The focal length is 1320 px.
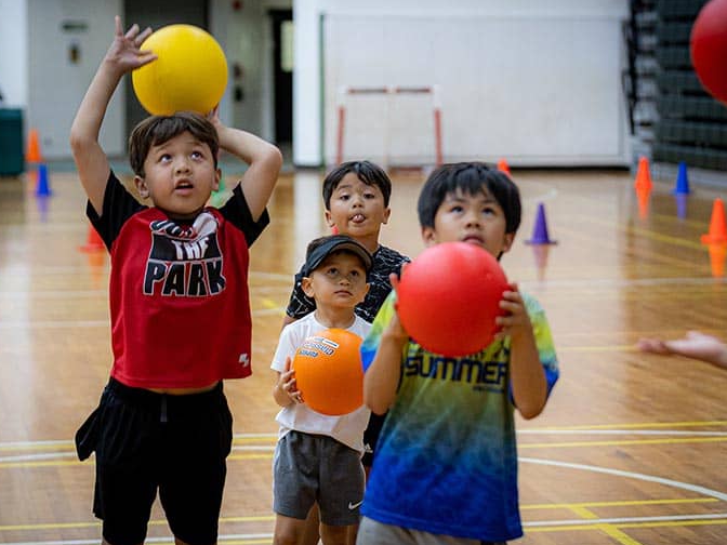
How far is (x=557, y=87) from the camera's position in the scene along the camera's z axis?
949 inches

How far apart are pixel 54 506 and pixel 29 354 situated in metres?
3.22

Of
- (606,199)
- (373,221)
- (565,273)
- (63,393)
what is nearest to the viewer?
(373,221)

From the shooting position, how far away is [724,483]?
5621mm

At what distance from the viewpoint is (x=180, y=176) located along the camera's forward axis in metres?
3.60

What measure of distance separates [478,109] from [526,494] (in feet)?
61.8

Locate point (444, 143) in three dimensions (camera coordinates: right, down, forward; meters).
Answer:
(1.45, -2.32, 23.77)

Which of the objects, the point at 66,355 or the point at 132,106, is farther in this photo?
the point at 132,106

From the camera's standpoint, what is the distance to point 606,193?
19.8 m

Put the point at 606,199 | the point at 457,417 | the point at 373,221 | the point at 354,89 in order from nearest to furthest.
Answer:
the point at 457,417 → the point at 373,221 → the point at 606,199 → the point at 354,89

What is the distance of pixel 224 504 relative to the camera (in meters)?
5.36

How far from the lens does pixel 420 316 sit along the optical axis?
276 cm

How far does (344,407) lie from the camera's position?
372 centimetres

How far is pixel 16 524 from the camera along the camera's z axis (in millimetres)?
5087

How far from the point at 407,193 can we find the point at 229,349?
15.7 m

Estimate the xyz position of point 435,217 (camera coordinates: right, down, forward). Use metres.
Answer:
(0.17, -0.13, 3.05)

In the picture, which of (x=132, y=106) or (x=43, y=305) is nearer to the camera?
(x=43, y=305)

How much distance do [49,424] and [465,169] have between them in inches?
163

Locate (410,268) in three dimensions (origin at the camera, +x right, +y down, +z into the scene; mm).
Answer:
(100, -8, 2814)

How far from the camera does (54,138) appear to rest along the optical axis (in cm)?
2533

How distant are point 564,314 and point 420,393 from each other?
6854 mm

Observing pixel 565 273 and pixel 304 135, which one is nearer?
pixel 565 273

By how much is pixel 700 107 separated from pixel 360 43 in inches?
243
